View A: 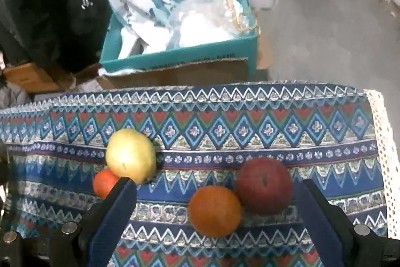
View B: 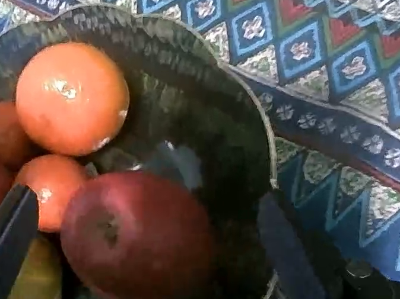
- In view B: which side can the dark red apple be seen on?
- Left
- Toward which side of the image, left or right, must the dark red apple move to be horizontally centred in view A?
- Left
